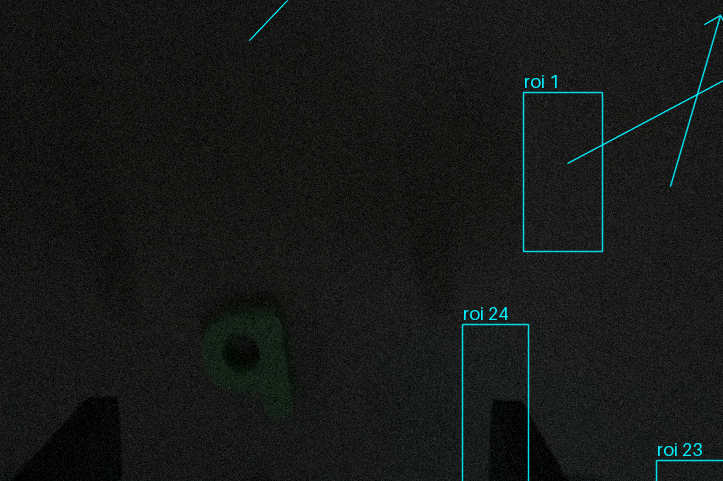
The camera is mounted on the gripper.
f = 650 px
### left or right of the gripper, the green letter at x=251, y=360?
Left

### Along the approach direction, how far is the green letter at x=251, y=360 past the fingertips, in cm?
2.6 centimeters

